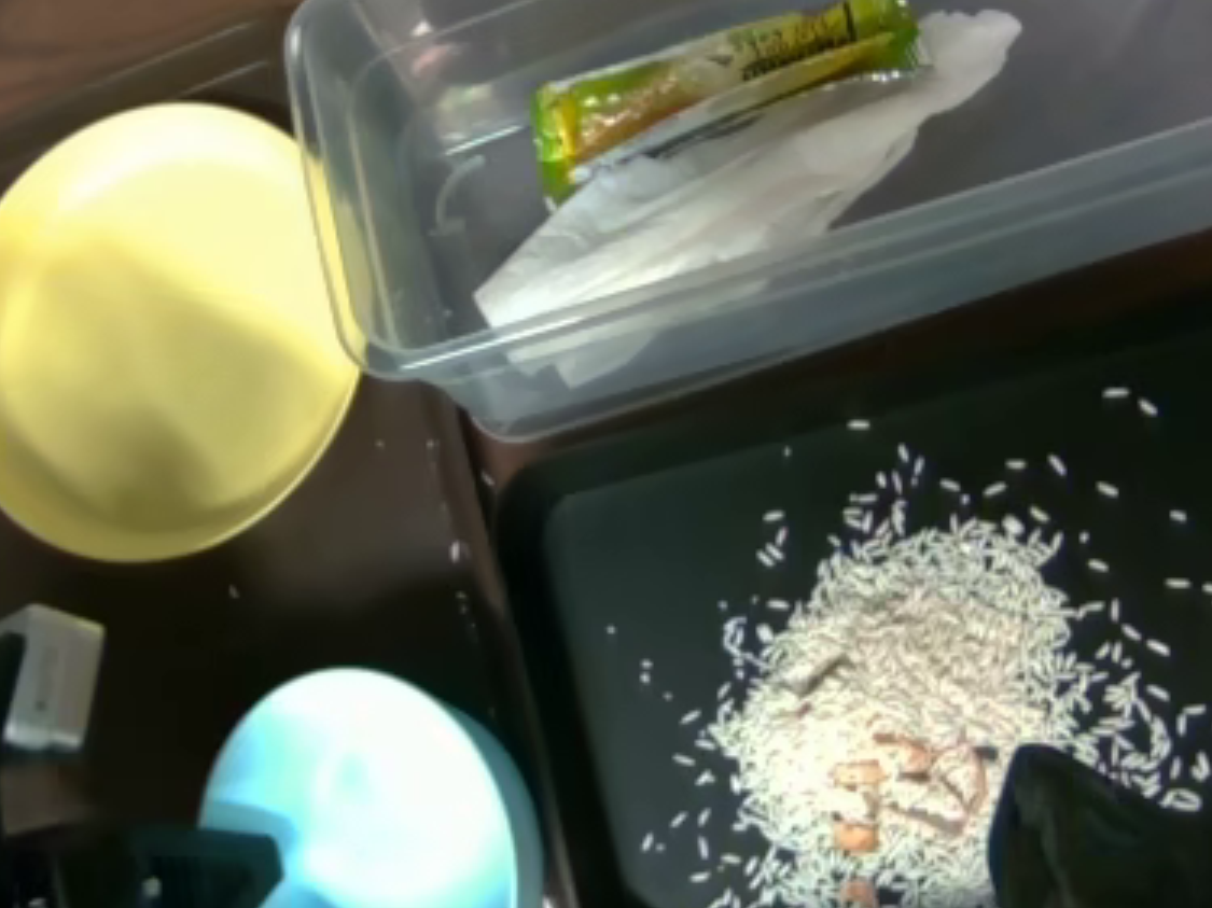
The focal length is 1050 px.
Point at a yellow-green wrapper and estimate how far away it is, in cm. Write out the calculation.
Pixel: (854, 37)
Edge pixels: (537, 148), (906, 8)
Apparent size = √((906 - 537)² + (148 - 8)²) = 395 px
Actual size ≈ 13.1 cm
Depth = focal length × actual size / apparent size = 1050 × 13.1 / 395 = 34.8 cm
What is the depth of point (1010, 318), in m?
0.350
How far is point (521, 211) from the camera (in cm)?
39.9
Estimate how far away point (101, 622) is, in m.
0.418
